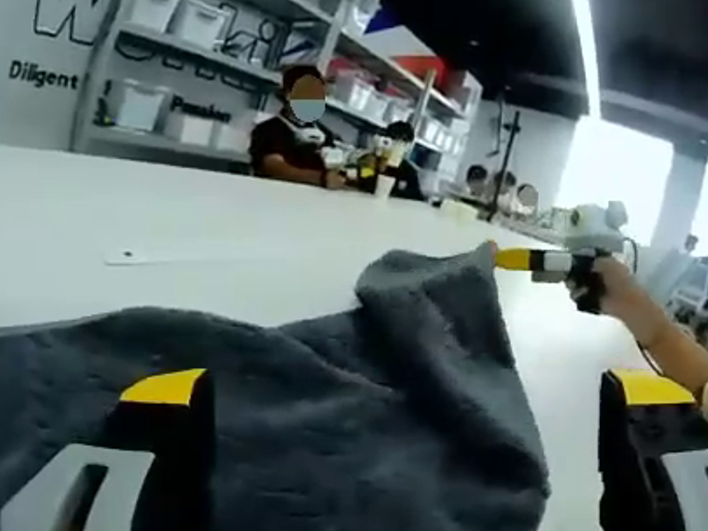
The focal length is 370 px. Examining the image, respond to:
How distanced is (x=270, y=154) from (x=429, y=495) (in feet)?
5.314

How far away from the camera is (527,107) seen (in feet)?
18.406

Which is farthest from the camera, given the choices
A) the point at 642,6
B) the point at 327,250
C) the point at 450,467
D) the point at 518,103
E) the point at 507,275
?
the point at 518,103

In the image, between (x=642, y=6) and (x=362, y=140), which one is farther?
(x=362, y=140)

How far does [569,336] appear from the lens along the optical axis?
476 mm

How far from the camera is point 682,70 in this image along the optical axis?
2.427 metres

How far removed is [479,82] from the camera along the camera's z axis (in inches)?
213.71

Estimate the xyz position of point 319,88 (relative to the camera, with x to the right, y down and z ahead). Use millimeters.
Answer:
(-206, -922, 1789)

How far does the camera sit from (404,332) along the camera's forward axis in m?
0.275

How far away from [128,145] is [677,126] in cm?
663.5

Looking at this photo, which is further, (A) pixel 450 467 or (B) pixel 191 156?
(B) pixel 191 156

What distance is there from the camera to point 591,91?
3688 millimetres

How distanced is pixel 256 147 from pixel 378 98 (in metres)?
1.942

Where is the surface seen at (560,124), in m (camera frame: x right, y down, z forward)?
(3.479, -2.335, 5.242)

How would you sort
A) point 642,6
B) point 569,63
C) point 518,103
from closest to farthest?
point 642,6 < point 569,63 < point 518,103

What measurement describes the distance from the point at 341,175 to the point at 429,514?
4.505 feet

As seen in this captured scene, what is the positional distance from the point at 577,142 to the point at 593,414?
6.323m

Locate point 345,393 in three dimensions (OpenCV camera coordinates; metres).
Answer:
(-0.008, 0.085, 0.236)

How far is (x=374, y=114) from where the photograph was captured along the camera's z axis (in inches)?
128.18

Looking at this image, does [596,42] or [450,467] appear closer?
[450,467]

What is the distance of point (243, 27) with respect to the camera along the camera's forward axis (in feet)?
7.912

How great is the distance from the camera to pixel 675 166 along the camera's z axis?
405.4cm

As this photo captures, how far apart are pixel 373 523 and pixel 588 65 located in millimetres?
4485
